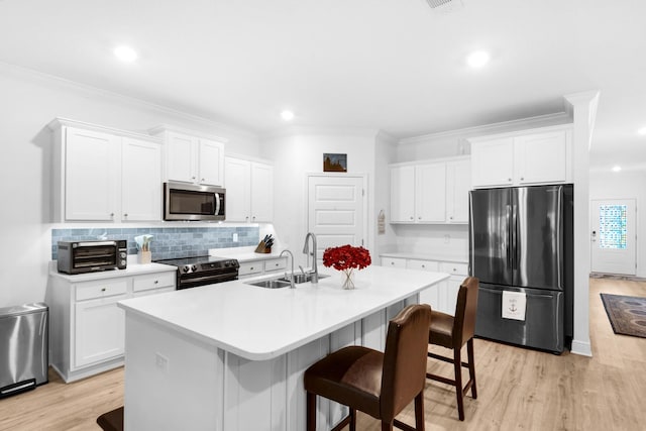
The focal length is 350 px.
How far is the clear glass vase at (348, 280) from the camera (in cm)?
248.0
